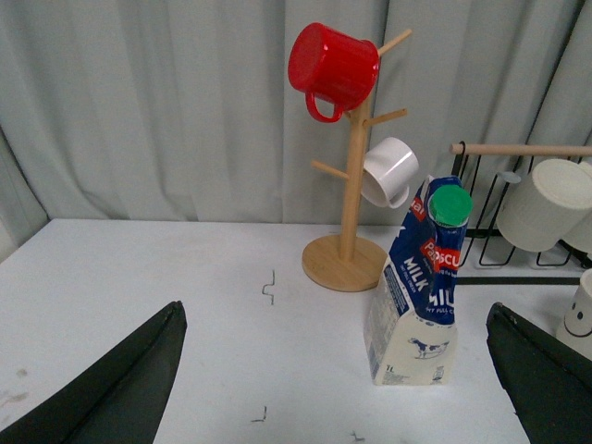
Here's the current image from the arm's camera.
I'd like the distance from the camera to the spot at 330,312. I need it in cm. Round it. Reply in plain English.
Looks like 46 cm.
Compare the depth of the spot at 162,359 and the spot at 581,114; which is closer to the camera? Reply in plain English.
The spot at 162,359 is closer.
For the spot at 30,77 and the spot at 371,376, whose distance to the camera is larger? Reply in plain English.
The spot at 30,77, by depth.
Say the depth of the spot at 228,395. I need it in cm. Round it. Reply in plain English.
I'd estimate 36 cm.
How far off is the spot at 245,389 from whoever took this picture (cm)? Round it. Reply in plain English.
About 36 cm from the camera.
